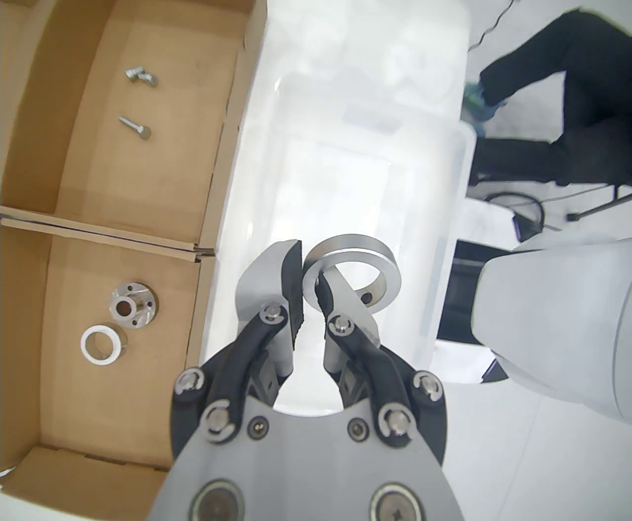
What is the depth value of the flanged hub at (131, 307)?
27.6cm
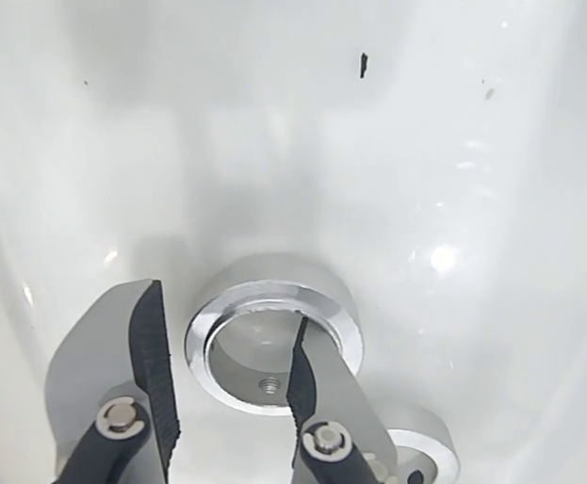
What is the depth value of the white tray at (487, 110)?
11.1cm
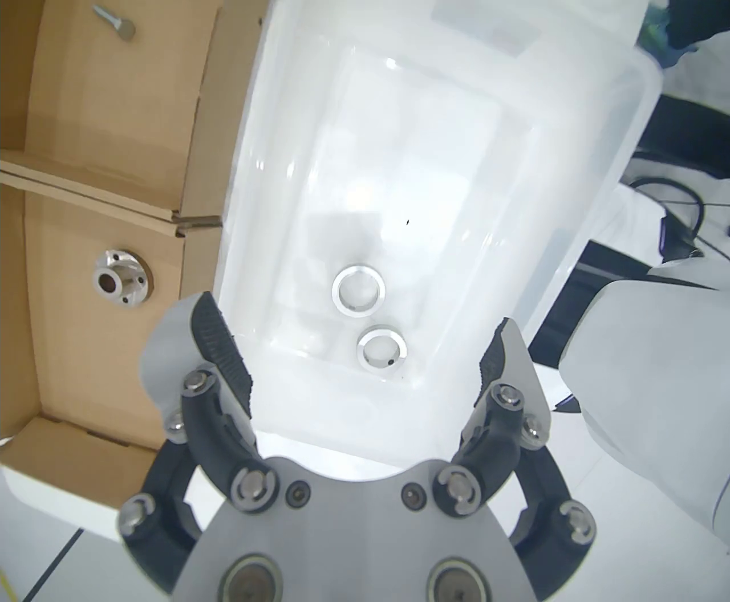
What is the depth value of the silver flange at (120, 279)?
23.7cm
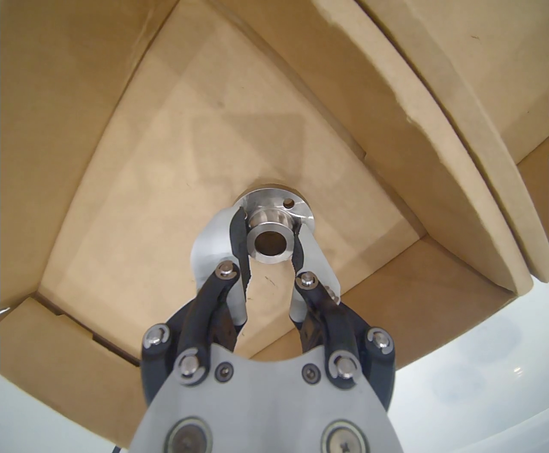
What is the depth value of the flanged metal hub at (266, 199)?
12.4cm
